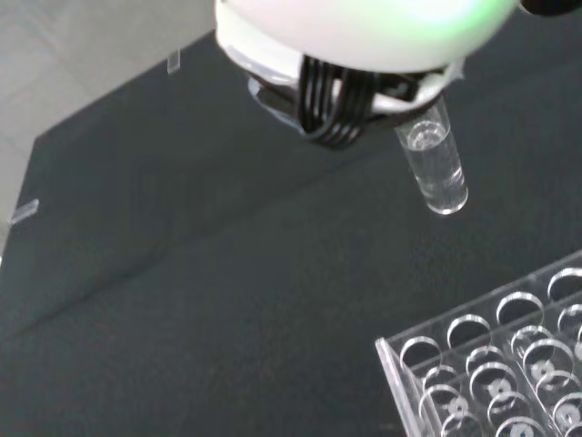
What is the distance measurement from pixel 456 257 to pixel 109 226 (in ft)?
1.165

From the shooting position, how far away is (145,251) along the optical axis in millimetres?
512

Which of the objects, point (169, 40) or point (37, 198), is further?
point (169, 40)

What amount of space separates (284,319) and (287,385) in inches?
1.94

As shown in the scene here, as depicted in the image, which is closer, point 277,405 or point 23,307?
point 277,405

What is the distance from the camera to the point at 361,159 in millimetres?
449

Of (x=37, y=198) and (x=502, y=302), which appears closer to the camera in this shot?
(x=502, y=302)

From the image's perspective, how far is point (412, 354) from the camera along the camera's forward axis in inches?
12.89

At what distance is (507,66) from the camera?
0.432 m

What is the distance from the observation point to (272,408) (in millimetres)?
360

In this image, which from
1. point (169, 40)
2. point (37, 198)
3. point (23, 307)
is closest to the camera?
point (23, 307)

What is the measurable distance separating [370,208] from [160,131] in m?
0.304

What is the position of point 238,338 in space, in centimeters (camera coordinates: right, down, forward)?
(-4.0, 8.7, 40.4)

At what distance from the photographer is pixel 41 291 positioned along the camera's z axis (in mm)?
553

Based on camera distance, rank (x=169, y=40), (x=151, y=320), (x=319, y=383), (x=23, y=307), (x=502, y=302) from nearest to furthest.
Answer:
(x=502, y=302)
(x=319, y=383)
(x=151, y=320)
(x=23, y=307)
(x=169, y=40)

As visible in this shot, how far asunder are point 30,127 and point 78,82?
0.131 m

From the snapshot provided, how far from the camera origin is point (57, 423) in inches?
17.35

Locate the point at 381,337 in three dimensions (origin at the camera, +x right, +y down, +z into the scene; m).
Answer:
(0.056, 0.075, 0.352)

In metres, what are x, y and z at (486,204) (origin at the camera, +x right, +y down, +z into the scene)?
(0.129, -0.010, 0.371)

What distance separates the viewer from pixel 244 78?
60.1 cm

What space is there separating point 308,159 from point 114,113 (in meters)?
0.332

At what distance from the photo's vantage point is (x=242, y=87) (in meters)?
0.593

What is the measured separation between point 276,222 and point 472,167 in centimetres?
15.7
